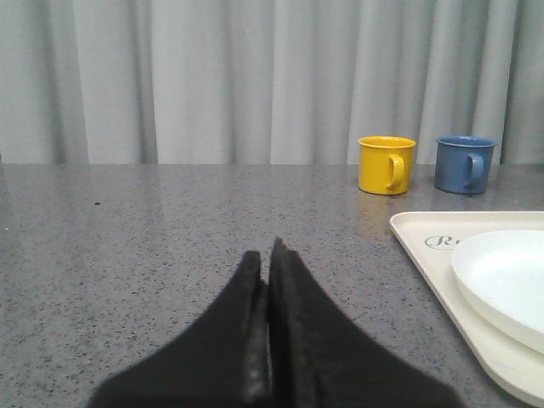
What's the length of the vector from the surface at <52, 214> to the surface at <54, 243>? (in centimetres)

Approx. 9.4 centimetres

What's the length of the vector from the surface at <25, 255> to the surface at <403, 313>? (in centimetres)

Approx. 33.6 centimetres

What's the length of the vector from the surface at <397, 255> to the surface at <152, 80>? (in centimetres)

Approx. 50.9 centimetres

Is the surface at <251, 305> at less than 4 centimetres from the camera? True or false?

False

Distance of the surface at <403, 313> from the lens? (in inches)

Approx. 11.7 inches

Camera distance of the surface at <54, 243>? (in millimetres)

Approx. 416 millimetres

